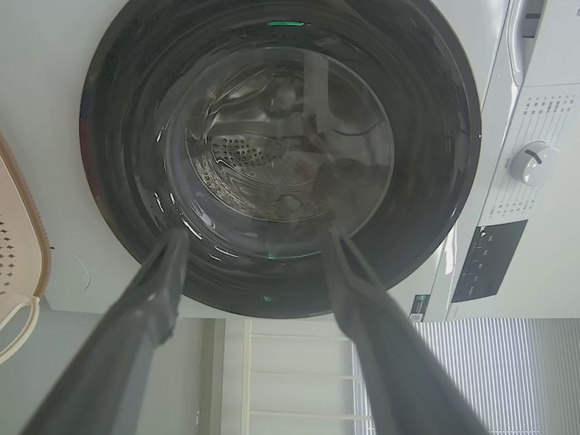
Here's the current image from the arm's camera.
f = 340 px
lens-to-spot at (196, 249) distance (centimetres):
50.4
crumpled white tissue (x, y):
crumpled white tissue not visible
